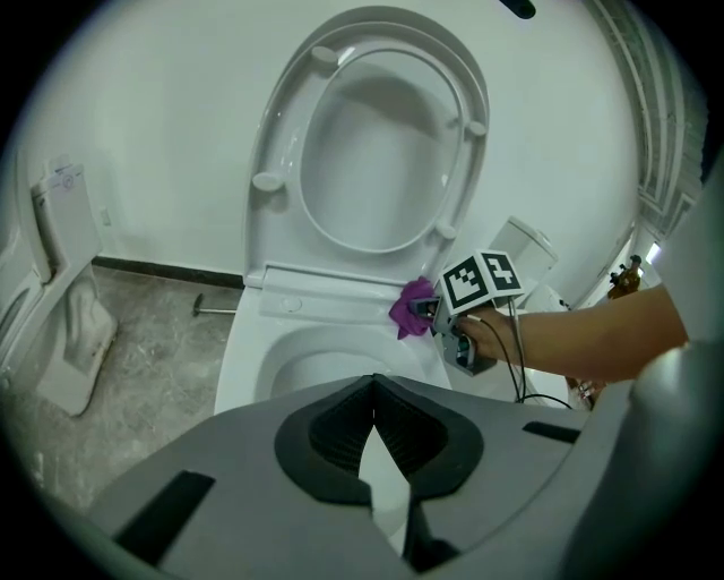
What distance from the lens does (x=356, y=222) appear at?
1.042ft

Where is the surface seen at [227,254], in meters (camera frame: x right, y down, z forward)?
(-0.627, -0.158, 0.634)

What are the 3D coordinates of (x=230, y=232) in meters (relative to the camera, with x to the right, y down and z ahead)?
(-0.568, -0.235, 0.576)

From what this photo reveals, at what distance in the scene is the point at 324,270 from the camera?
313mm

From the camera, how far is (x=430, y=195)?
0.308 m

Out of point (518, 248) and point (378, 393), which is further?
point (518, 248)

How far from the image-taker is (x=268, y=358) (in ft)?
0.741

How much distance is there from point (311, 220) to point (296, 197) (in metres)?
0.041

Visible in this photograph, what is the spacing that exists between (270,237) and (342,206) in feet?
0.447

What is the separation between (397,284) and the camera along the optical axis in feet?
1.217

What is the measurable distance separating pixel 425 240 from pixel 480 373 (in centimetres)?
24.7

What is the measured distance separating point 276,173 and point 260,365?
26.8 centimetres

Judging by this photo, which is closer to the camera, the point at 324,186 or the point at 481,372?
the point at 481,372

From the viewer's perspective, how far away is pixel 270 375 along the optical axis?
23.0cm

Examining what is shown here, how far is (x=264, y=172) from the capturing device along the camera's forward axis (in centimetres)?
18.8

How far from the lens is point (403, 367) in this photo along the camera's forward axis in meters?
0.329

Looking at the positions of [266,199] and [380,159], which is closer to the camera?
[266,199]

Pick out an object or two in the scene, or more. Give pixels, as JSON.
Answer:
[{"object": "white wall", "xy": [148, 114]}, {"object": "raised seat", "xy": [284, 126]}]
